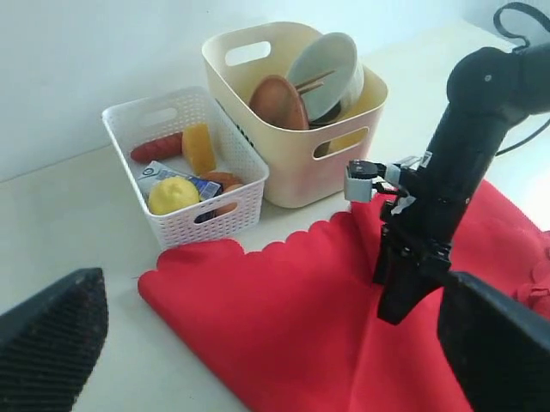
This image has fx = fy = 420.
1. Move the jaws to point at the red cloth located at (279, 319): how far each way (centimeters)?
right by 0.5 / down by 21.8
2. How far away from the viewer does the red cloth located at (279, 319) sit (centimeters)?
44.9
